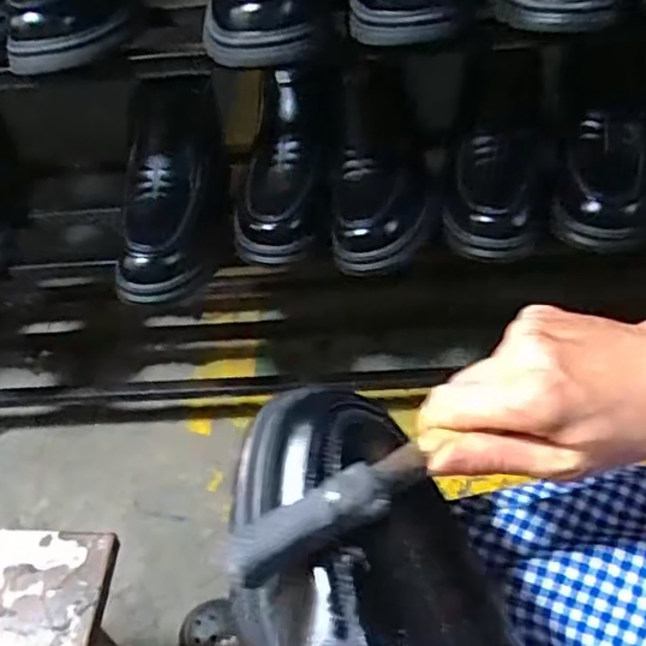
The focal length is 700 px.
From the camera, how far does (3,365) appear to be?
1.092 meters

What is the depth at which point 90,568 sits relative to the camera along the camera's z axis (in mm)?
481

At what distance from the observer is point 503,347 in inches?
12.12

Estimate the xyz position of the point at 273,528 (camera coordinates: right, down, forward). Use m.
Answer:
(-0.020, 0.082, 0.280)

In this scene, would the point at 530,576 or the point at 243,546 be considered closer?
the point at 243,546

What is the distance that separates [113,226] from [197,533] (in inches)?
16.18

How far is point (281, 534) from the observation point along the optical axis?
0.914 feet

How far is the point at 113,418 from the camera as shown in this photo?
1.060m

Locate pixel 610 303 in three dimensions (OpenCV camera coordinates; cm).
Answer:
(41.3, -2.9, 103.3)

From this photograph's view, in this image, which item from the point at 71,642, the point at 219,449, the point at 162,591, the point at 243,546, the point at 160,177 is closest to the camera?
the point at 243,546

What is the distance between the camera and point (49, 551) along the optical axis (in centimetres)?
49.2

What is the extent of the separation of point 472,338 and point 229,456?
403mm

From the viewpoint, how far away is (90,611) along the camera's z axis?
1.521ft

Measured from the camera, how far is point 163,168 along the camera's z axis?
699 mm

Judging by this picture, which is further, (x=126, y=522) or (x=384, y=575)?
(x=126, y=522)

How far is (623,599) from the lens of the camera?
0.364m

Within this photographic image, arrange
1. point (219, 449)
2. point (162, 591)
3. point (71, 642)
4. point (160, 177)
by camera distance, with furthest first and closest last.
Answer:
point (219, 449)
point (162, 591)
point (160, 177)
point (71, 642)

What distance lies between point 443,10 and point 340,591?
438 millimetres

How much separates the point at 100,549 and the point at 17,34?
1.315 feet

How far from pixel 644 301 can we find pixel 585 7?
593mm

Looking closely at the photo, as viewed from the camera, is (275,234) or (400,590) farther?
(275,234)

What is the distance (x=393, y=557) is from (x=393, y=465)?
0.041m

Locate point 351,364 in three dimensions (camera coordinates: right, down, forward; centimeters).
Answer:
(4.3, 6.5, 111.4)
